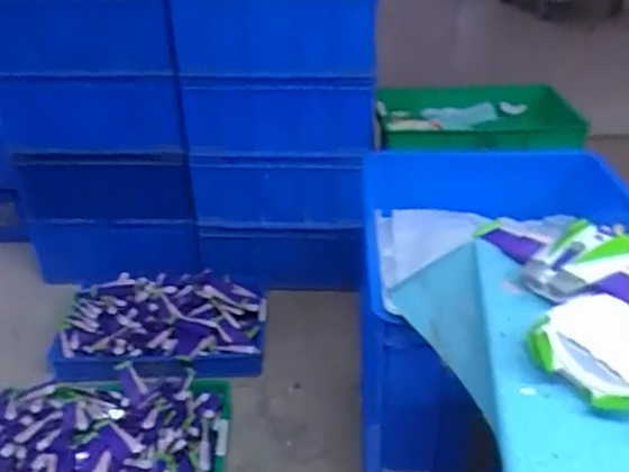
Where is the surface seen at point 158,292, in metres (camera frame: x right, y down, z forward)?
(-0.408, 0.149, 1.679)

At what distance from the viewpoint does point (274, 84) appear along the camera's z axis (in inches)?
69.01

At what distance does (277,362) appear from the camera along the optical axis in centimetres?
157.7

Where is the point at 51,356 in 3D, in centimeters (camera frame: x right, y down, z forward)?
(-63.9, 29.3, 155.2)

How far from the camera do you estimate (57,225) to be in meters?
1.842

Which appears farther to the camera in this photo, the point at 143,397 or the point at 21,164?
the point at 21,164

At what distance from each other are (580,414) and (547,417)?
31 mm

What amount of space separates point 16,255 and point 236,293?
76.9cm

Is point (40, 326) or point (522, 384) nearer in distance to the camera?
point (522, 384)

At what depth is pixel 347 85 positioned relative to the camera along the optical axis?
1710 mm

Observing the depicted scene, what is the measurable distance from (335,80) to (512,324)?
1.147 meters

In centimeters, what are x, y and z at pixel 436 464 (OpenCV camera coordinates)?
(19.2, 36.0, 100.8)

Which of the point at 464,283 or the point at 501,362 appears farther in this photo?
the point at 464,283

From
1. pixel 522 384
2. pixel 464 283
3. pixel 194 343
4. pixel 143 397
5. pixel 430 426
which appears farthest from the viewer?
pixel 194 343

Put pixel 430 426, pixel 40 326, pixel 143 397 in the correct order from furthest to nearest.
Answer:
pixel 40 326, pixel 143 397, pixel 430 426

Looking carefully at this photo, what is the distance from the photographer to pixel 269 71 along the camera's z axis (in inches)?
66.16

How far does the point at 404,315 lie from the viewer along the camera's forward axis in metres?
0.842

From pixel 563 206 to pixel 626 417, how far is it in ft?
2.960

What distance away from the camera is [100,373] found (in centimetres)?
149.6

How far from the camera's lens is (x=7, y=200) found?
1851 millimetres

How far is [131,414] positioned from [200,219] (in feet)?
1.992

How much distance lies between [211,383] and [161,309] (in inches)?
9.66

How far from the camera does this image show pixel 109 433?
129.6 centimetres
